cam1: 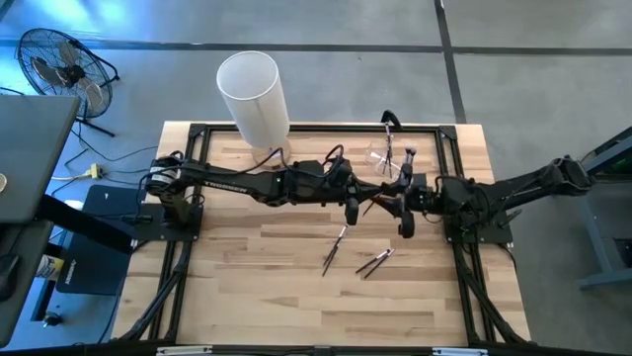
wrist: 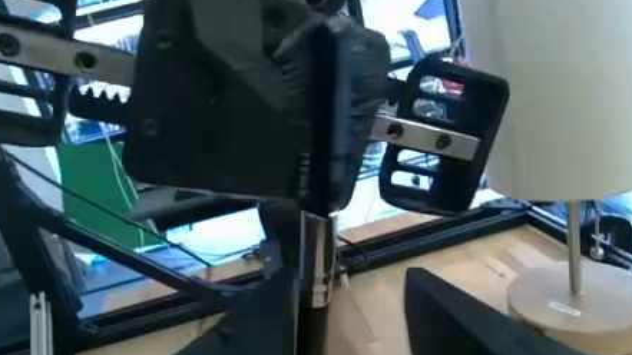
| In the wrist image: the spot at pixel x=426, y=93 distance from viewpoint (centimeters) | 17.7 |
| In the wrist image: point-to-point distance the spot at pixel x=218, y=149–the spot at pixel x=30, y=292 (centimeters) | 65.4 |
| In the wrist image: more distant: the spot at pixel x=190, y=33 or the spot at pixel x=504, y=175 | spot at pixel x=504, y=175 |
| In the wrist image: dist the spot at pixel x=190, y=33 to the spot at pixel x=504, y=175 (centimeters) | 37.0 |
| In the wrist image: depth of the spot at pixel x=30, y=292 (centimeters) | 63.3 |
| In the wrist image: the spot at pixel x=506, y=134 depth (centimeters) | 41.2 |
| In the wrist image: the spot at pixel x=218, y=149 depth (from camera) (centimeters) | 12.3 |
